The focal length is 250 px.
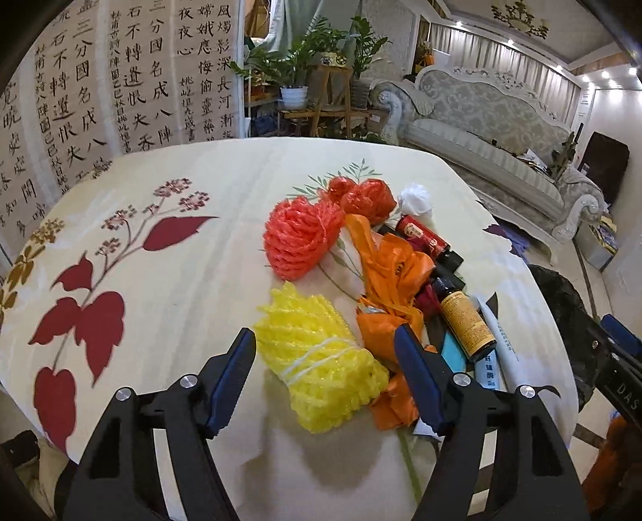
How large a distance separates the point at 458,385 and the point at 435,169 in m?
0.40

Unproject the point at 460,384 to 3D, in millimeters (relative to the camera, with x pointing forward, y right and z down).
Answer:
(69, 47, 39)

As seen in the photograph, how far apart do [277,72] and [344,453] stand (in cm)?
152.4

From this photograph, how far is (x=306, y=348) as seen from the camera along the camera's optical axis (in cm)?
10.8

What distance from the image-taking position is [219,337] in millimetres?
149

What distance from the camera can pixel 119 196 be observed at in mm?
263

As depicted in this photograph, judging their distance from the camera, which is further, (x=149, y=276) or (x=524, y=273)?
(x=524, y=273)

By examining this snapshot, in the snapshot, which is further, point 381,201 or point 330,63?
point 330,63

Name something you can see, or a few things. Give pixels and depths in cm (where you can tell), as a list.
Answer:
- calligraphy screen [100, 88]
- yellow foam net [321, 365]
- gold-labelled bottle [465, 320]: 14.7 cm
- red-orange foam net [299, 237]
- white wad [415, 198]: 23.1 cm
- red bottle [425, 240]: 20.5 cm

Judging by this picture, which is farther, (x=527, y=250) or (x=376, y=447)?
(x=527, y=250)

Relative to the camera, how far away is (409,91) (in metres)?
1.34

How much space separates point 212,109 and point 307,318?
3.768ft

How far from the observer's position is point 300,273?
0.18m

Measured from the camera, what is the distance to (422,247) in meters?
0.20

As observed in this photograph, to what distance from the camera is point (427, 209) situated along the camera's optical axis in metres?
0.23

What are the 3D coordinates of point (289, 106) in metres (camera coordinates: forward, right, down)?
(1.119, -0.187, -0.891)

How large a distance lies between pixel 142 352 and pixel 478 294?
0.909 ft

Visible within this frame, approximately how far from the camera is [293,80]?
107.1 cm
